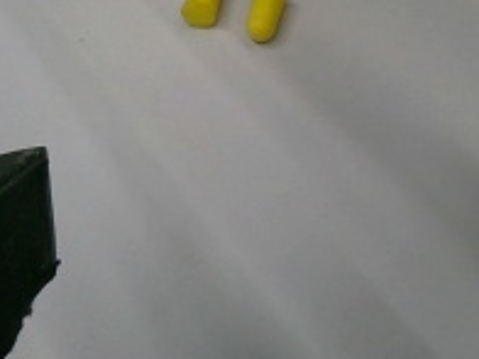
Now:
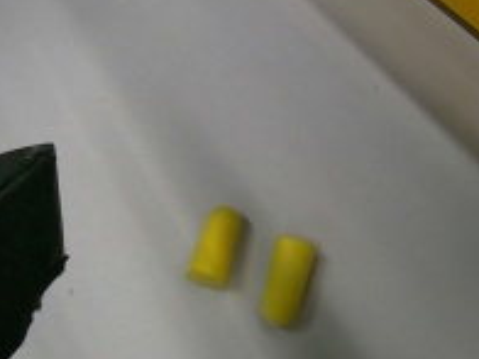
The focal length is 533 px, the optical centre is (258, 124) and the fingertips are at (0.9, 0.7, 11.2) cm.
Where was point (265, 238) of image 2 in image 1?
out of view
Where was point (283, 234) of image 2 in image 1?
out of view
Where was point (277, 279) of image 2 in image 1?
[260, 2]
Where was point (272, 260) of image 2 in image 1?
out of view
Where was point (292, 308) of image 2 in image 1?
[271, 24]
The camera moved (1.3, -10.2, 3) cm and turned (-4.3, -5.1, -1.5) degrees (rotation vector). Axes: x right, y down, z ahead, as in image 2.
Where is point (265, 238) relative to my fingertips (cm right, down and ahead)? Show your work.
Same point in image 1: out of view, so can't triangulate
Estimated depth ≈ 17.2 cm
Right of the camera = (x - centre x) · depth / focal length = (265 - 258) · 17.2 / 533 = 0.2 cm
Down from the camera = (y - centre y) · depth / focal length = (238 - 124) · 17.2 / 533 = 3.7 cm
From the fingertips = (right, down, depth) - fingertips = (0.2, 3.7, 17.2) - (0.9, 0.7, 11.2) = (-0.7, 3.0, 6.0) cm
If I closed now, would that point be between the fingertips? no
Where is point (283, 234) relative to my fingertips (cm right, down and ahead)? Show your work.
Same point in image 1: out of view, so can't triangulate
Estimated depth ≈ 17.2 cm
Right of the camera = (x - centre x) · depth / focal length = (283 - 258) · 17.2 / 533 = 0.8 cm
Down from the camera = (y - centre y) · depth / focal length = (234 - 124) · 17.2 / 533 = 3.5 cm
From the fingertips = (right, down, depth) - fingertips = (0.8, 3.5, 17.2) - (0.9, 0.7, 11.2) = (-0.1, 2.8, 6.0) cm
If I closed now, would that point be between the fingertips? no
